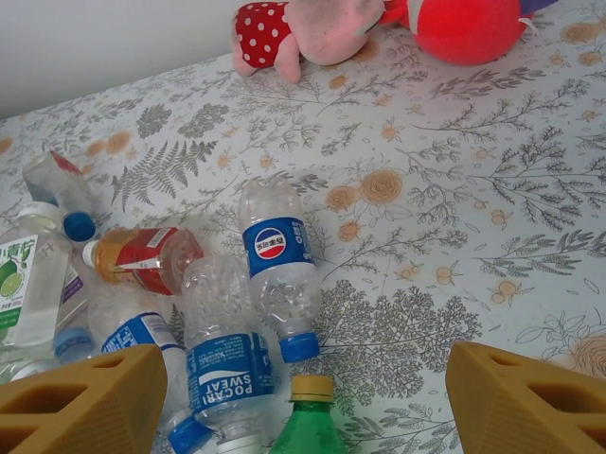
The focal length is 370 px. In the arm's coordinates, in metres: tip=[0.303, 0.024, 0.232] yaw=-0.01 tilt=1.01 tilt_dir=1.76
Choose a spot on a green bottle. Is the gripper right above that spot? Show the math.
Green bottle: at (308, 430)
Going straight down, the gripper lands at: (398, 412)
Gap right in the image ≈ -0.054 m
Gap up in the image ≈ -0.012 m
Image right, in the arm's axes = (cos(yaw), sin(yaw)) = (cos(-0.01), sin(-0.01)) = (1.000, -0.010)
Image up, in the arm's axes = (-sin(yaw), cos(yaw)) = (0.010, 1.000)
Move = gap right × image right + gap up × image up = -0.054 × (1.000, -0.010) + (-0.012) × (0.010, 1.000) = (-0.054, -0.011) m
Target = tip + move = (0.303, 0.024) + (-0.054, -0.011) = (0.249, 0.013) m
Distance to move = √((-0.054)² + (-0.011)²) = 0.055 m
Lined up (within 0.02 m)? 0.055 ≥ 0.02, so no
